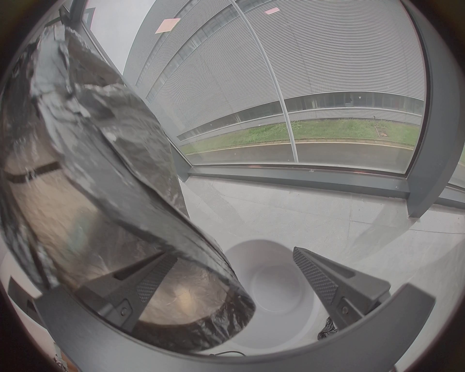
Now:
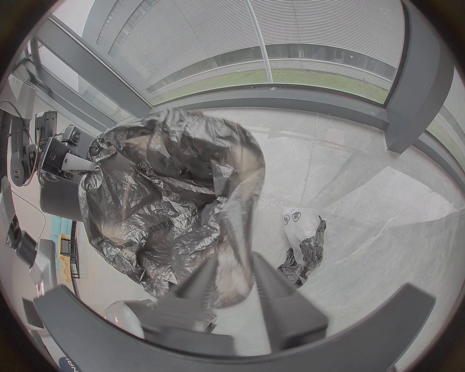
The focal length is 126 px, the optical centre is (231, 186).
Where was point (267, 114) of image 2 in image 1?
[307, 195]
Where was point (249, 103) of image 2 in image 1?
[291, 183]
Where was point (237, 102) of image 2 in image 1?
[280, 181]
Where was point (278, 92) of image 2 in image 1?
[317, 175]
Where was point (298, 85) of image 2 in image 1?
[333, 167]
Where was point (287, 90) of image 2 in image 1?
[324, 172]
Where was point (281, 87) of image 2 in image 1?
[319, 169]
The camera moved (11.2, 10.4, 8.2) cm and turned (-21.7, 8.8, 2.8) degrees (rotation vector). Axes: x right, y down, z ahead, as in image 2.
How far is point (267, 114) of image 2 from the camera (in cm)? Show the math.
Same point in image 1: (307, 195)
Lens distortion: too large to triangulate
Depth by eye: about 42.5 cm
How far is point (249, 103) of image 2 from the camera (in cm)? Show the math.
Same point in image 1: (291, 183)
Lens distortion: too large to triangulate
Depth by eye: about 45.3 cm
